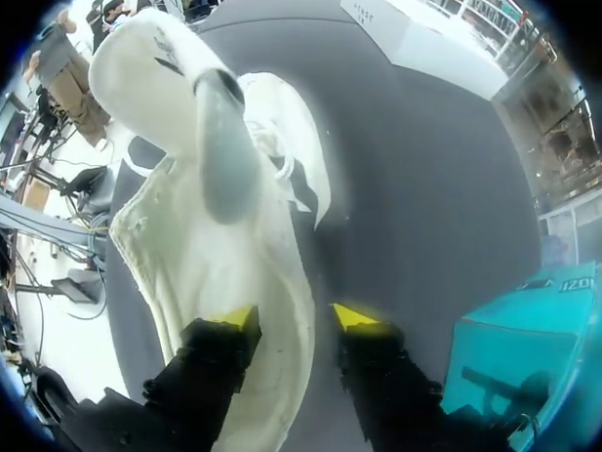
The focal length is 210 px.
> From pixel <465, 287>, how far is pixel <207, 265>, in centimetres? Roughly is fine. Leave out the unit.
26
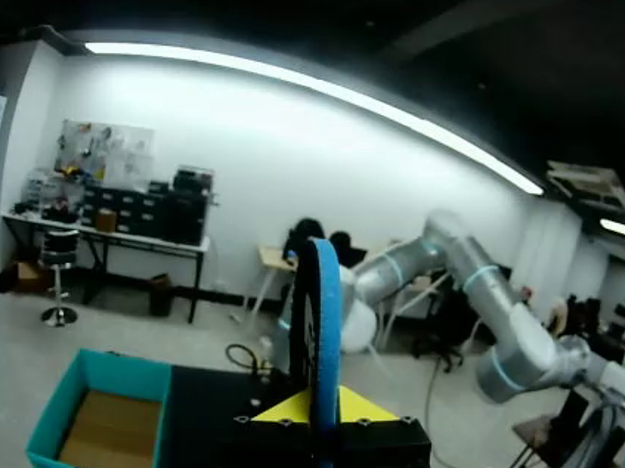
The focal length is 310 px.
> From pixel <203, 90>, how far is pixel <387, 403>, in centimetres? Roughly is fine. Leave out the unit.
344
